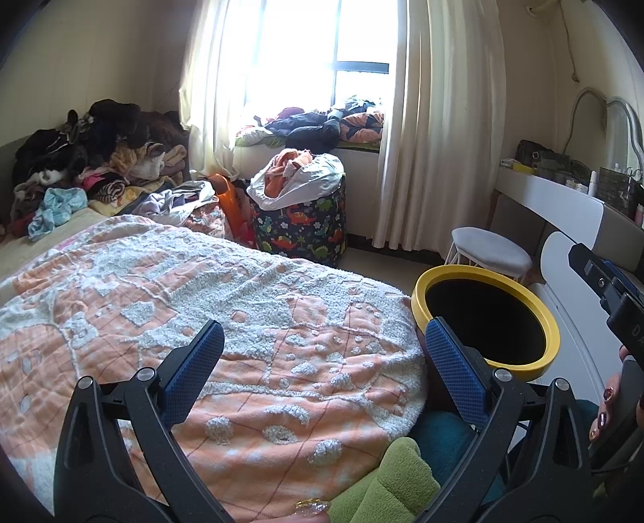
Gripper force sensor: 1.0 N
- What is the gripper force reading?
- 1.0 N
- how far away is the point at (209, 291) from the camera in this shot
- 33.6 centimetres.
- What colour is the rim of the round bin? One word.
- Yellow
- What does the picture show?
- It shows a cluttered bedroom with piles of clothes, seen past two black grippers with blue pads.
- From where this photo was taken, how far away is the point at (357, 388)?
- 22.4 centimetres.
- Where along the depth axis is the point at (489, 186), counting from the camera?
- 110.1 centimetres.
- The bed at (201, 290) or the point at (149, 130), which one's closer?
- The bed at (201, 290).
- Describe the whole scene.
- A bedroom has a bed with a patterned cover in front of a bright window with pale curtains. Clothes are heaped on the far side of the bed and on the windowsill, and a white dressing table with a mirror and a stool stands on the right. Black gripper jaws with blue pads reach in from the bottom of the view.
